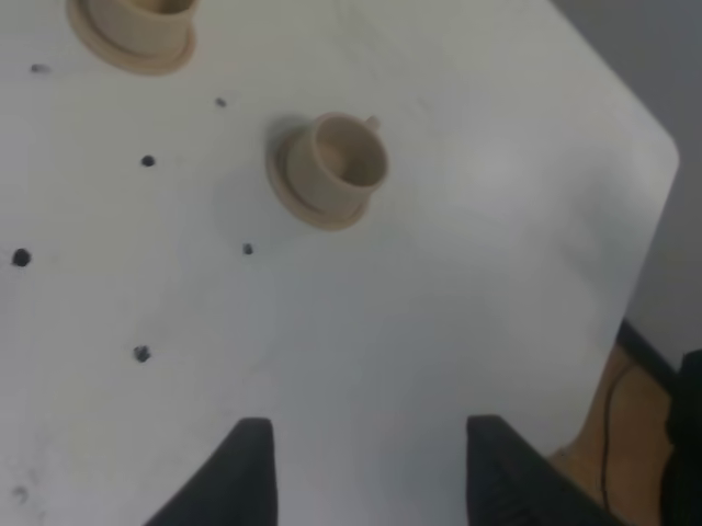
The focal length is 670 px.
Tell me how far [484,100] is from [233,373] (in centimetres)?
29.7

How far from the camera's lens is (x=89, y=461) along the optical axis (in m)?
0.302

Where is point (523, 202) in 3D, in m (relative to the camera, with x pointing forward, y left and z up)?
(0.497, -0.129, 0.042)

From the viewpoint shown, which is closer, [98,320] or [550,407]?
[98,320]

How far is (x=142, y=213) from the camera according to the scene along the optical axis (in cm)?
35.0

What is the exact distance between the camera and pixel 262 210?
1.266 ft

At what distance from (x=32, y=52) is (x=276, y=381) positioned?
214mm

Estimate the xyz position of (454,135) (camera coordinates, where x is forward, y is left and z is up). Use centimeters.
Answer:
(48.6, -7.6, 9.0)

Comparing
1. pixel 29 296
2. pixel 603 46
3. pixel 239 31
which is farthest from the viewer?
pixel 603 46

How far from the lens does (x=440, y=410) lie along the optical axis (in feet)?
1.306

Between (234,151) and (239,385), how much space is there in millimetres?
136

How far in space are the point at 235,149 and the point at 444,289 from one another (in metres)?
0.159

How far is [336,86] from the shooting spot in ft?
1.468

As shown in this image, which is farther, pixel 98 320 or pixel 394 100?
pixel 394 100

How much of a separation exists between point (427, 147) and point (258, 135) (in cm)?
12.8

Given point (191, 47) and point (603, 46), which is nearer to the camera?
point (191, 47)

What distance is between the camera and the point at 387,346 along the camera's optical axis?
396 millimetres

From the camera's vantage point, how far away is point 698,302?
3.895 ft

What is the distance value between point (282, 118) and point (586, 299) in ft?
0.845

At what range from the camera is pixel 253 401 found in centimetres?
34.5

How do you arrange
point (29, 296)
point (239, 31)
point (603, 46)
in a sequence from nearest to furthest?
point (29, 296) < point (239, 31) < point (603, 46)

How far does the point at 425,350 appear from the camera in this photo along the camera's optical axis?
408mm

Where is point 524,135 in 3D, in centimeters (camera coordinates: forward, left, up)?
(52.4, -13.7, 9.7)
